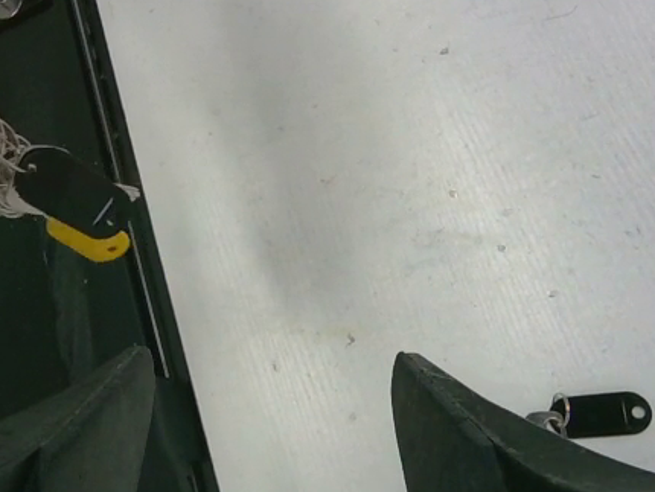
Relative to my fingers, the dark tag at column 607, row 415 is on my right.
